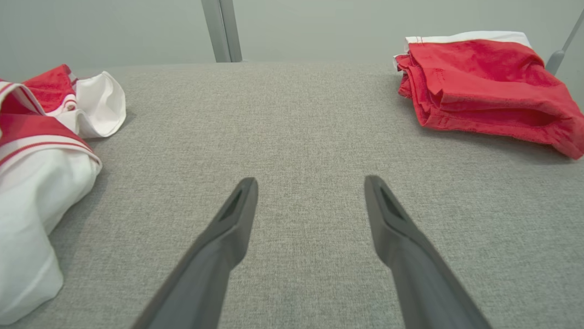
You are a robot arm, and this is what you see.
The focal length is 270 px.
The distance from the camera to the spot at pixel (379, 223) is 0.084 m.
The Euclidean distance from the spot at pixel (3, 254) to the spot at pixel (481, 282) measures 0.265 m.
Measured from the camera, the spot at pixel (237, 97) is 0.305 m away.
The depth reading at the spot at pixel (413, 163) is 0.218 m.
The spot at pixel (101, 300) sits 0.157 m from the camera.
